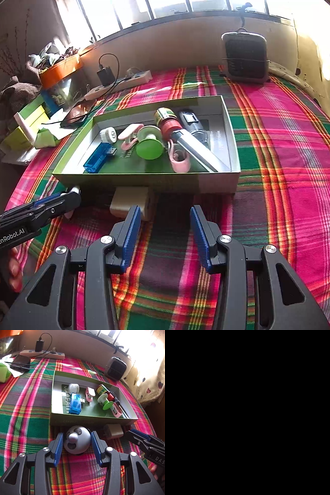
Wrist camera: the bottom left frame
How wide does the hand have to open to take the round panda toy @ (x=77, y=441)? 3.7 centimeters
